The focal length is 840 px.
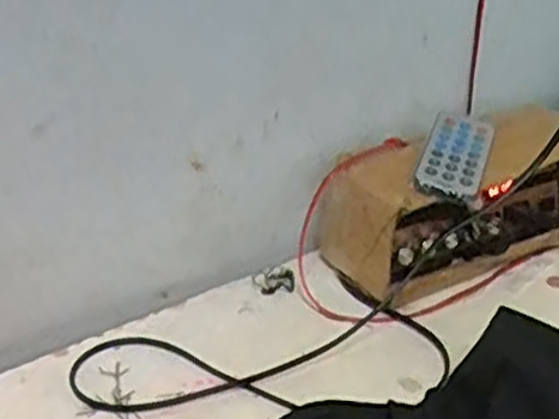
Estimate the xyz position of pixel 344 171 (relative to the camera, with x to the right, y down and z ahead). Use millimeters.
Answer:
(41, -24, 529)

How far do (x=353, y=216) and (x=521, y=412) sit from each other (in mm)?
197

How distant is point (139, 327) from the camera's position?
52.4cm

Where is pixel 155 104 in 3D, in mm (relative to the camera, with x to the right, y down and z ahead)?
(-73, -61, 489)

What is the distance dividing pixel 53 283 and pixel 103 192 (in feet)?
0.202

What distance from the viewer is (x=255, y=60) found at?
20.30 inches

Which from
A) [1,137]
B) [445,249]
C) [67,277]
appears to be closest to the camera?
[1,137]

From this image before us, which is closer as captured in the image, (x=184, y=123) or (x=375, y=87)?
(x=184, y=123)

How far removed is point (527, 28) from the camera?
632mm

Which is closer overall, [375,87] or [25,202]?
[25,202]

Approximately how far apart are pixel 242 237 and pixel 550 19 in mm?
296

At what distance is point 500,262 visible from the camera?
563 millimetres

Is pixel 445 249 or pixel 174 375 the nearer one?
pixel 174 375

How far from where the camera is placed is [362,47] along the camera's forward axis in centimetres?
56.0

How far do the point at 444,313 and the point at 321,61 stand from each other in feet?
0.590

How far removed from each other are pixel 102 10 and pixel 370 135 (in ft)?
0.732

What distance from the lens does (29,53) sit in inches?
16.70

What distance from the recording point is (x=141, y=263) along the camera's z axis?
0.521 m

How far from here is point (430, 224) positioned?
0.554 metres

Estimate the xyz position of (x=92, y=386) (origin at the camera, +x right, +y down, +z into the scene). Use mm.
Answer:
(-106, 100, 473)

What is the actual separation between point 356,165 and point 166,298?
0.149m

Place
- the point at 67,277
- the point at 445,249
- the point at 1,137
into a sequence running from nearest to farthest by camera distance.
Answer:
the point at 1,137
the point at 67,277
the point at 445,249

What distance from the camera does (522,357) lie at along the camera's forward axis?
39.3 centimetres
